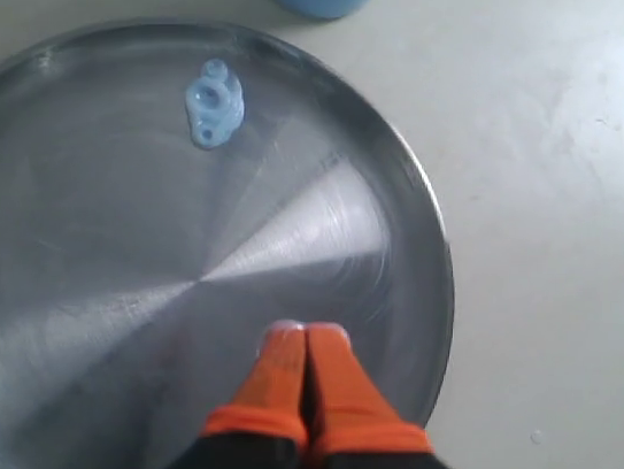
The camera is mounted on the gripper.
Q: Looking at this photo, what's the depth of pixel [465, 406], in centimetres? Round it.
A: The depth is 31 cm.
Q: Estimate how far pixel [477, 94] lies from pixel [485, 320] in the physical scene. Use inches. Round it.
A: Approximately 5 in.
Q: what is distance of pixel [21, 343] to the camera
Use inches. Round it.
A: The depth is 10 in.
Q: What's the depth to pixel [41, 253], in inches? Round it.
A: Estimated at 10 in.
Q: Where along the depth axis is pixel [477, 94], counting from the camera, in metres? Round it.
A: 0.34 m, roughly.
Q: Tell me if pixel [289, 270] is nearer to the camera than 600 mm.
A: Yep
